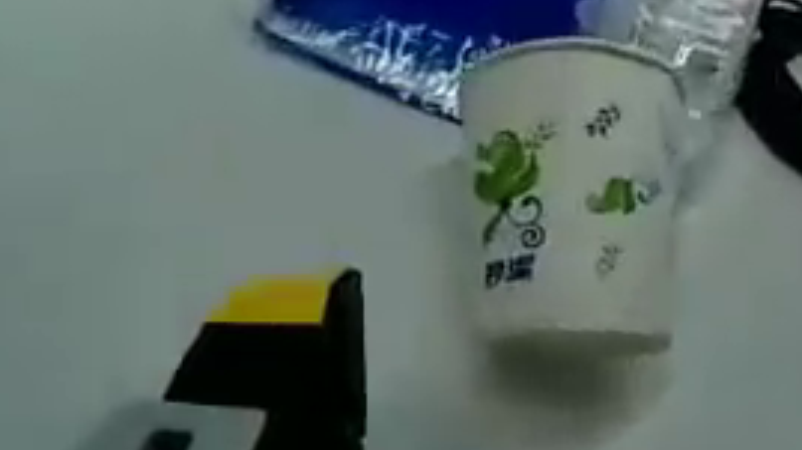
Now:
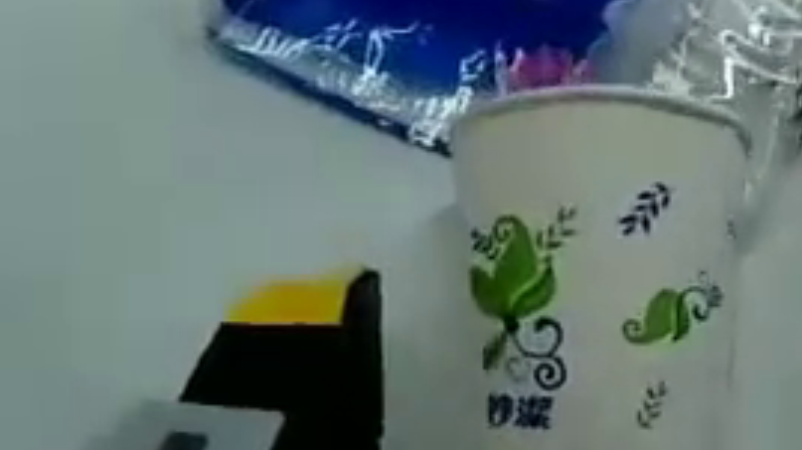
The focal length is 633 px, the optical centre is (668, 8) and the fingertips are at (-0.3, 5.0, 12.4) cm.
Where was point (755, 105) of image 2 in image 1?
[698, 80]
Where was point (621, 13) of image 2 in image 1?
[589, 10]
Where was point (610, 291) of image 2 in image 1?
[577, 175]
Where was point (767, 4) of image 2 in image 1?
out of view
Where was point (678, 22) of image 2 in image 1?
[634, 16]
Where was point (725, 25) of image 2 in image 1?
[672, 16]
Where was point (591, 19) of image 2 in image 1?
[566, 17]
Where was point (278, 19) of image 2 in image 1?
[317, 15]
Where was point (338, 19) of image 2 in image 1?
[366, 16]
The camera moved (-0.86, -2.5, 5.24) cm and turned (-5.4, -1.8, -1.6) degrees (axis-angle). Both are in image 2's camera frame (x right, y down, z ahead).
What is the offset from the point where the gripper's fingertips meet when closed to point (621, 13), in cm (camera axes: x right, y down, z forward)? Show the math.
In image 1: (589, 10)
Lens distortion: small
With the camera's turn undone = (589, 10) rotated by (5.4, 1.8, 1.6) degrees = (610, -52)
Disparity in y = -52 - 13 = -65 px
Pixels from centre = -52 - 8 = -60 px
Depth = (focal length · move down - pixels from centre · move ahead) / disparity = (633 · (-2.5) - (-60) · 5.24) / (-65) = (-1582.5 - (-314.4)) / (-65) = -1268.1 / (-65) = 19.5 cm
Right of the camera = (x - centre x) · depth / focal length = (621 - 668) · 19.5 / 633 = -1.4 cm
Down from the camera = (y - centre y) · depth / focal length = (13 - 8) · 19.5 / 633 = 0.2 cm
From the fingertips = (right, down, depth) - fingertips = (-1.4, 0.2, 19.5) - (-0.3, 5.0, 12.4) = (-1.1, -4.8, 7.1) cm
Is that point where the fingertips would close? no
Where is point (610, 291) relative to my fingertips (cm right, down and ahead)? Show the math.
In image 1: (577, 175)
Lens distortion: too large to triangulate
Estimated depth ≈ 10.9 cm
Right of the camera ≈ -1.1 cm
Down from the camera ≈ 5.3 cm
From the fingertips = (right, down, depth) - fingertips = (-1.1, 5.3, 10.9) - (-0.3, 5.0, 12.4) = (-0.8, 0.3, -1.5) cm
Is that point where the fingertips would close? yes
